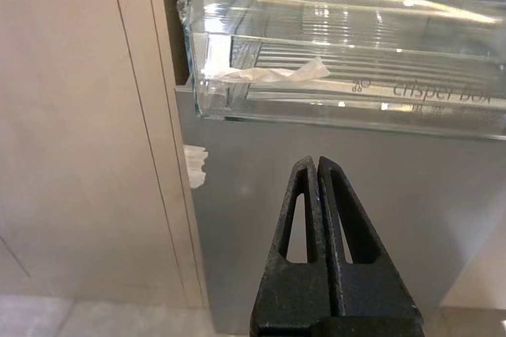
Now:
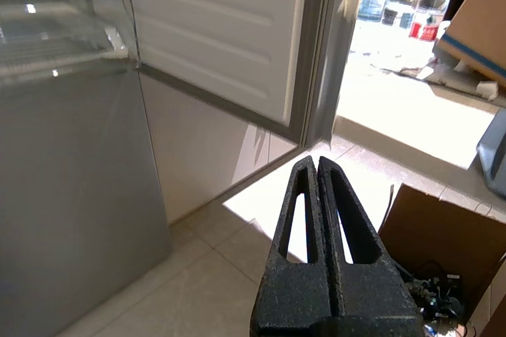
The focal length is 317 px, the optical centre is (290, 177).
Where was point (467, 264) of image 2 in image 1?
out of view
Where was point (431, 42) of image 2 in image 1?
out of view
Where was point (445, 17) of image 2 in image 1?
out of view
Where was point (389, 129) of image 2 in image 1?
out of view
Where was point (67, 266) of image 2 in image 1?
[173, 245]
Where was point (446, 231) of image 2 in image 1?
out of view
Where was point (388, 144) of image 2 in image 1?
out of view
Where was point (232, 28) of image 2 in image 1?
out of view
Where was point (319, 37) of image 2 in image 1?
out of view
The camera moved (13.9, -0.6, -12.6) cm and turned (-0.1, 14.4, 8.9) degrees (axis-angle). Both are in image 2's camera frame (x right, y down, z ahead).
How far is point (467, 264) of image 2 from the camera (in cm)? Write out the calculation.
In image 1: out of view, so can't triangulate
Depth by eye ~ 110.8 cm
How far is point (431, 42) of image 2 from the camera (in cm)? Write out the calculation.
In image 1: out of view, so can't triangulate
Depth by eye ~ 71.9 cm
